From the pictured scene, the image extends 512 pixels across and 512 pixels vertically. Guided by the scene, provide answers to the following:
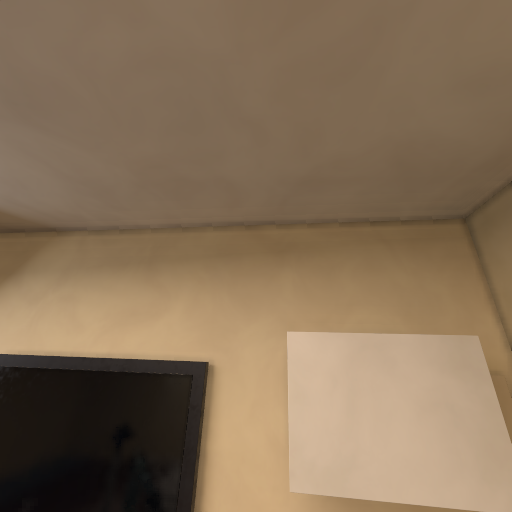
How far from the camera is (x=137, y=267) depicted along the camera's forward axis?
1584mm

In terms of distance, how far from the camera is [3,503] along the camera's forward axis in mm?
1086

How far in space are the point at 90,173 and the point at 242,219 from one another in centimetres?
83.0

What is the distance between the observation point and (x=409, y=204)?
1.341 meters

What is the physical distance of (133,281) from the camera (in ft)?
5.075

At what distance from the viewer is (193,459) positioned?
1072mm

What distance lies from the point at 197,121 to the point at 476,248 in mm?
1603

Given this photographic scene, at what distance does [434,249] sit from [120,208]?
1.879m

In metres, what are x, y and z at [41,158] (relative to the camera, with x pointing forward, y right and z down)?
(1.110, -0.987, -0.449)

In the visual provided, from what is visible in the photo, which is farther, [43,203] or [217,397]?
[43,203]

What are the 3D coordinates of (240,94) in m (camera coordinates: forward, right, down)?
(0.810, -0.052, -0.542)

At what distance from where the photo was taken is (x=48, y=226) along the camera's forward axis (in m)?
1.717

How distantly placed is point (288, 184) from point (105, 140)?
82.8 cm

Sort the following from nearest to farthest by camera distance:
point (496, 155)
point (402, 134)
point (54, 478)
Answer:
point (402, 134)
point (496, 155)
point (54, 478)

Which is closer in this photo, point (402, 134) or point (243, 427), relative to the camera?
point (402, 134)

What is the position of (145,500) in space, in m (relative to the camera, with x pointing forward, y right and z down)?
(1.030, -0.472, 1.043)

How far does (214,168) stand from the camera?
3.718 feet

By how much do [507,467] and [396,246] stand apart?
0.989 metres

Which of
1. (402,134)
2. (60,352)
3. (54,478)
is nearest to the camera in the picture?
(402,134)

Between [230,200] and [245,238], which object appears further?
[245,238]

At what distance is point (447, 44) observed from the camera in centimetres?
66.5

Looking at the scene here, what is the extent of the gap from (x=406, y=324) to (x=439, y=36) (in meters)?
1.166

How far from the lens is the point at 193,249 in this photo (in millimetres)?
1586
